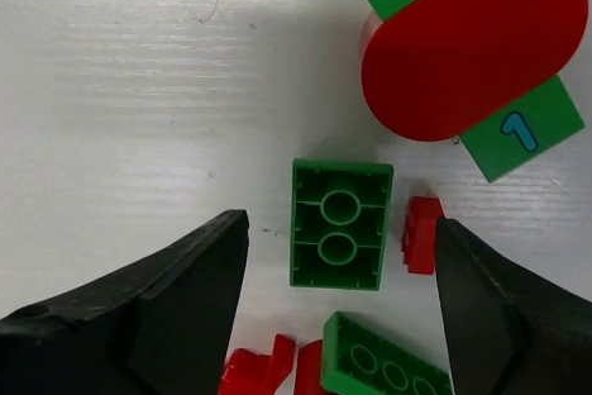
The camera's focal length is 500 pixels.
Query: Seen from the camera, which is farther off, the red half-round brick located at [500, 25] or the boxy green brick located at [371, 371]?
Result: The boxy green brick is more distant.
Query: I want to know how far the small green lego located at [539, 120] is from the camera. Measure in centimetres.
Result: The small green lego located at [539, 120] sits about 13.9 cm away.
